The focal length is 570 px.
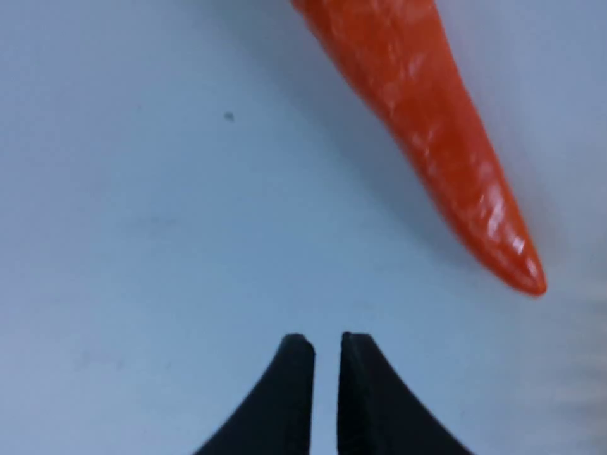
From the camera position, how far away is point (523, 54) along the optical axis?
20.5 centimetres

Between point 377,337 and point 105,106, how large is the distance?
13.8cm

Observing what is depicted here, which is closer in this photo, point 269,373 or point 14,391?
point 269,373

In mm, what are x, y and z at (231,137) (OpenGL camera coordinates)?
(-27, 34, -214)

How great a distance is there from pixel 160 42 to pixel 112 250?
0.081m

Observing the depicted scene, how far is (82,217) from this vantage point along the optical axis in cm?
22.3

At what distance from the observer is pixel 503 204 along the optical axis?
19.9 cm

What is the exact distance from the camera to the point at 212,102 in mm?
211

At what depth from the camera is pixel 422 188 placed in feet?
0.715

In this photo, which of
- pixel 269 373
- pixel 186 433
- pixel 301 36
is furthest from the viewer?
pixel 186 433

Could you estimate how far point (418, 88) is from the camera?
0.613 feet

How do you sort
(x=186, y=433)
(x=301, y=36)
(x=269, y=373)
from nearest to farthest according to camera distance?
(x=269, y=373), (x=301, y=36), (x=186, y=433)

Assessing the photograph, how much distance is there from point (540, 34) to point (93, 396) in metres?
0.225

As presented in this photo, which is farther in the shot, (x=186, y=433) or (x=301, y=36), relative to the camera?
(x=186, y=433)

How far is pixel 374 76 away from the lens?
18.8 cm

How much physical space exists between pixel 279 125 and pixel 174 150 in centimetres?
4.0

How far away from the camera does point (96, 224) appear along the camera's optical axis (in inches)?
8.80

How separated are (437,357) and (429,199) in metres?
0.069

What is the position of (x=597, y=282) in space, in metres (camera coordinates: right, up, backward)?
(0.118, -0.022, -0.227)

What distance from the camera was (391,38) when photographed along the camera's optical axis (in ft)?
0.602

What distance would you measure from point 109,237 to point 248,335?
68mm

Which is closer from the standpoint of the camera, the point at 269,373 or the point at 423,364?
the point at 269,373

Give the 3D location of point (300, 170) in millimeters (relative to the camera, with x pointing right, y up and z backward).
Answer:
(-1, 22, -217)
